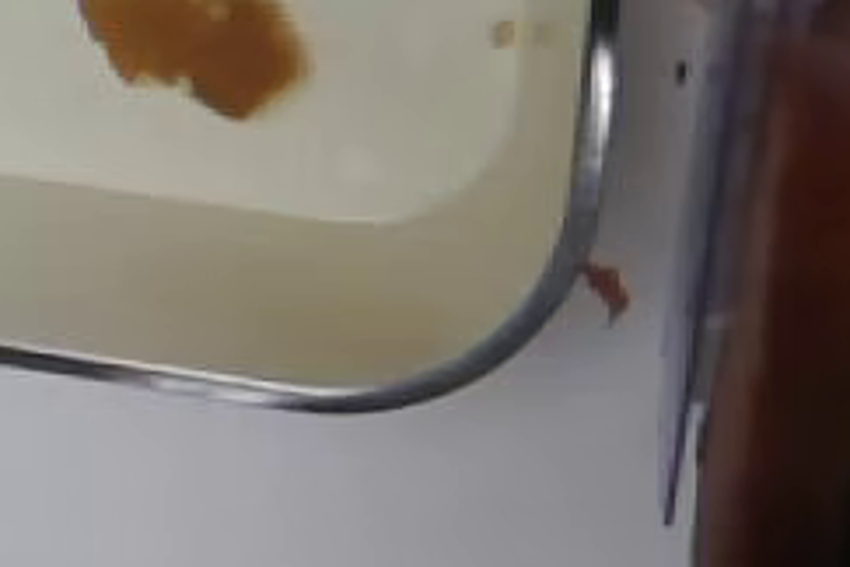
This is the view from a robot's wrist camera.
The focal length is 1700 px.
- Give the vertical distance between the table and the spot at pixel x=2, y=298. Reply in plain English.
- It's 19 mm up.
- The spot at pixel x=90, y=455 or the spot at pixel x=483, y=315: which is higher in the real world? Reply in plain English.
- The spot at pixel x=483, y=315 is higher.
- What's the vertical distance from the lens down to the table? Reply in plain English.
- It's 172 mm up.
